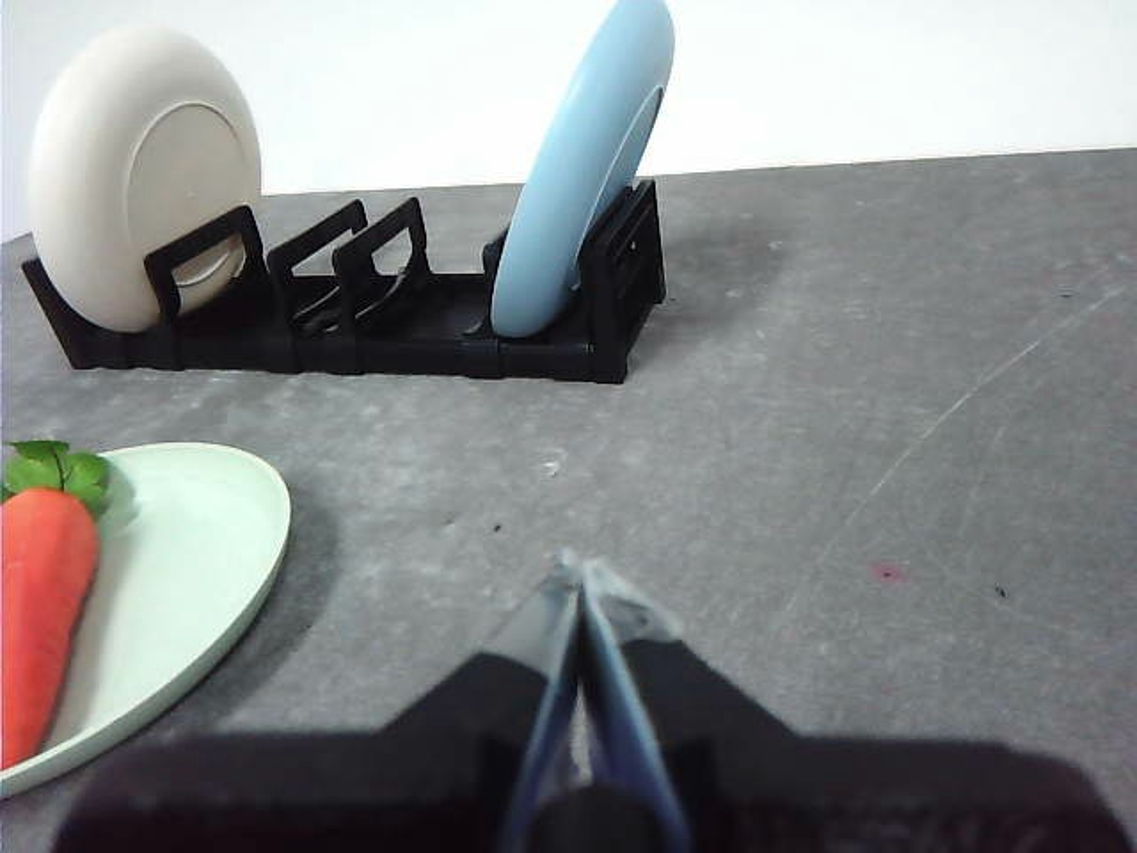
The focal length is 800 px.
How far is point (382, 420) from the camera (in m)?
0.440
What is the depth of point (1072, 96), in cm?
62.5
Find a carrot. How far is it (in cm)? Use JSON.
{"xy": [57, 484], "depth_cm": 35.9}
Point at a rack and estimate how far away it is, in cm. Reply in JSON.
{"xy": [357, 318], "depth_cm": 48.4}
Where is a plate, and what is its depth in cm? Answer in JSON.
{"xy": [196, 523], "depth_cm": 37.6}
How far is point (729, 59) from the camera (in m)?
0.681
